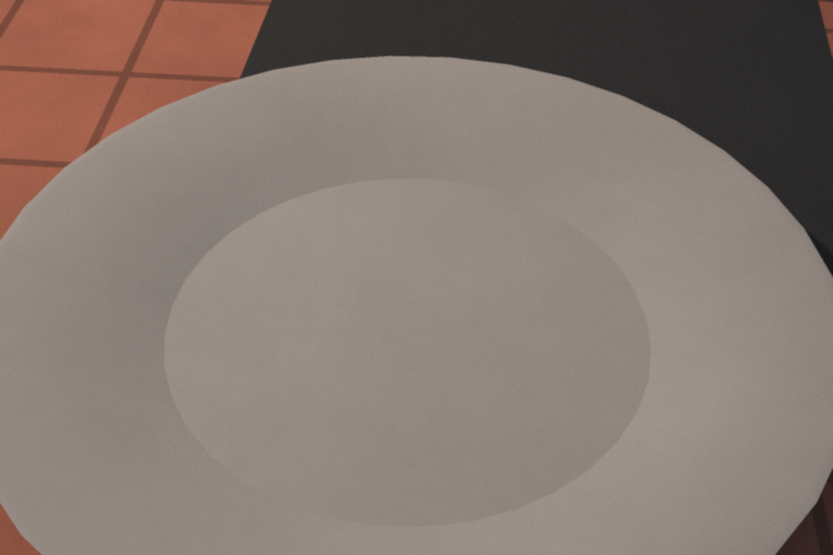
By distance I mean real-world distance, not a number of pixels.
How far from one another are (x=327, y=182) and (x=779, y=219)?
0.145m

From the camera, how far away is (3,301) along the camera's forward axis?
13.25 inches

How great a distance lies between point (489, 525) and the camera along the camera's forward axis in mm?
297

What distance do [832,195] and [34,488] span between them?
27.0 centimetres

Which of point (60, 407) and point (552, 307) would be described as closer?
point (60, 407)

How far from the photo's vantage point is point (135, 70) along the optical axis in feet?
1.494

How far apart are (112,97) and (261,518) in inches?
8.13

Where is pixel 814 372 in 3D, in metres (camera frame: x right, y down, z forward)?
(0.106, 0.025, 0.320)

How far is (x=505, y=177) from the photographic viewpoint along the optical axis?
399 mm

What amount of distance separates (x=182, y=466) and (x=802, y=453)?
156 millimetres

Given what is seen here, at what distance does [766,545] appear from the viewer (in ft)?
0.908

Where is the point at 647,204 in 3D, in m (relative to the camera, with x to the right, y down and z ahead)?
(0.074, -0.023, 0.382)

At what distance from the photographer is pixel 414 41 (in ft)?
1.550

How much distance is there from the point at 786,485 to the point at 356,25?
26.8 cm

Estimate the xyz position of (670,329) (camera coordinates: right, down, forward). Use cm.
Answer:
(7.3, 1.5, 34.7)

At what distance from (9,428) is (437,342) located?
0.118m

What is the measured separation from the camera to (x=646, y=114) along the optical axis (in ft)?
1.325

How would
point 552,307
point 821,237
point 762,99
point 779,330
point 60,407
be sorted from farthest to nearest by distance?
point 762,99, point 821,237, point 552,307, point 779,330, point 60,407

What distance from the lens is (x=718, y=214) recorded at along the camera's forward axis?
1.221 feet

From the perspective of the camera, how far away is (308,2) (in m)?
0.494

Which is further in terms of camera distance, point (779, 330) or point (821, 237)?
point (821, 237)

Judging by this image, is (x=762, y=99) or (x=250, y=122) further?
(x=762, y=99)

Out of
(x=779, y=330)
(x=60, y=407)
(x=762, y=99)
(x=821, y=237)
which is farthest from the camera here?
(x=762, y=99)
